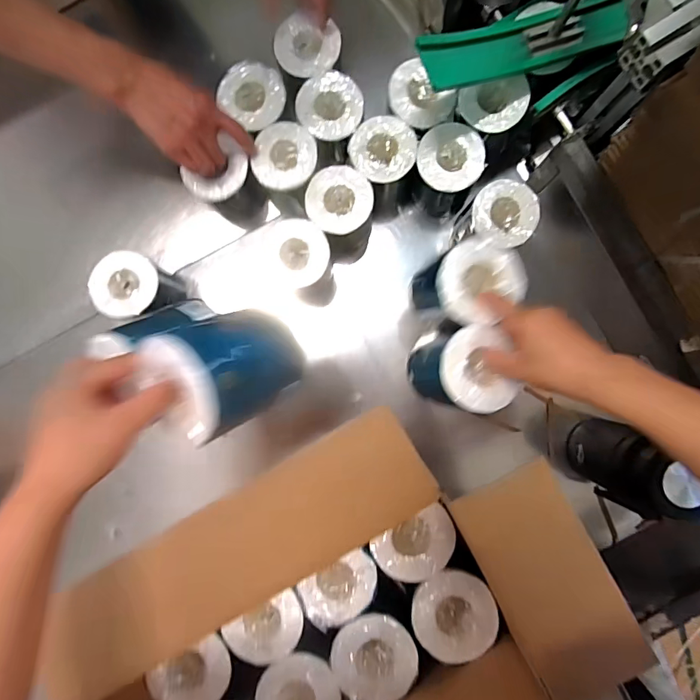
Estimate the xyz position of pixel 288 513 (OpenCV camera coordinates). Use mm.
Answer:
(-51, 135, 365)

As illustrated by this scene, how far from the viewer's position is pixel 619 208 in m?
0.551

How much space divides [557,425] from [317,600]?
46.6 centimetres

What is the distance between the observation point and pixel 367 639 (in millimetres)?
489

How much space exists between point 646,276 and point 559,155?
7.46 inches

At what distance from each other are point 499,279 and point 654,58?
250 millimetres

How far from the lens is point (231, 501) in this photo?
1.151ft

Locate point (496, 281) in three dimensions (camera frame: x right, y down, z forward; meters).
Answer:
(0.156, -0.073, 0.472)

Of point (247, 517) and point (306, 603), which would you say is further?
point (306, 603)

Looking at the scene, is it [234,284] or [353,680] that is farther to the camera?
[234,284]

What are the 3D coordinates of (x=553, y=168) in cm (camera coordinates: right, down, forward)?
(27.4, -24.4, 59.3)

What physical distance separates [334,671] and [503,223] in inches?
22.88

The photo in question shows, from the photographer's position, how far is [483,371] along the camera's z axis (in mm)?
467

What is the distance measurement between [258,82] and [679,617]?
0.895 metres

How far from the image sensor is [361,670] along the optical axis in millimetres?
485

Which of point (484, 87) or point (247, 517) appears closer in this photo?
point (247, 517)

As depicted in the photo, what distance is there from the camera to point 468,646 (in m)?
0.473

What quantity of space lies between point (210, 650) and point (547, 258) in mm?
725

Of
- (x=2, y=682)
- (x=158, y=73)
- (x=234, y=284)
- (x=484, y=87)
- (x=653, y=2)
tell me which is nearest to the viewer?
(x=2, y=682)

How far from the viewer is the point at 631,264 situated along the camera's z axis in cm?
56.2

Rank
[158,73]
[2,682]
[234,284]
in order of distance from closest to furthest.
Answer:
[2,682] → [158,73] → [234,284]

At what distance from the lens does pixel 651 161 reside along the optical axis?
493 millimetres

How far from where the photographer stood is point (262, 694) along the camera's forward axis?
1.606 ft
